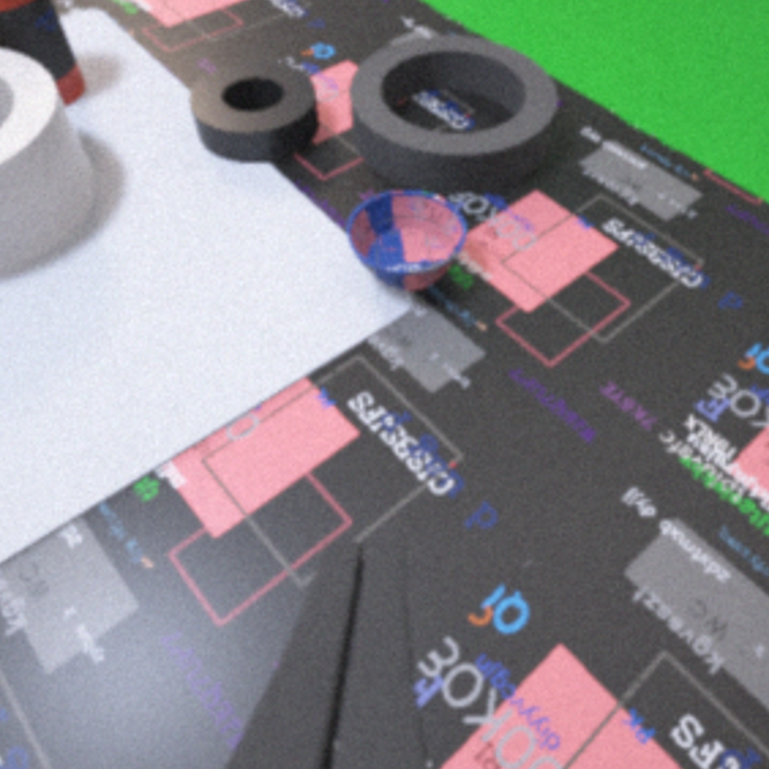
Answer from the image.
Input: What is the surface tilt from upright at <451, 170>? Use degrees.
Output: around 0°
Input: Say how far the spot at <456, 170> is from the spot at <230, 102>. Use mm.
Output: around 132 millimeters
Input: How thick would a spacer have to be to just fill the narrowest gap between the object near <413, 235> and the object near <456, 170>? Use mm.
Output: around 28 millimeters
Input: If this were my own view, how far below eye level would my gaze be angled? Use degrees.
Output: around 55°
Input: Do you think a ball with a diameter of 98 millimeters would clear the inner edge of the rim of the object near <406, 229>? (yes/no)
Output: no
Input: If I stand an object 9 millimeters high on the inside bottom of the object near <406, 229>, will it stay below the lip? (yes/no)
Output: yes
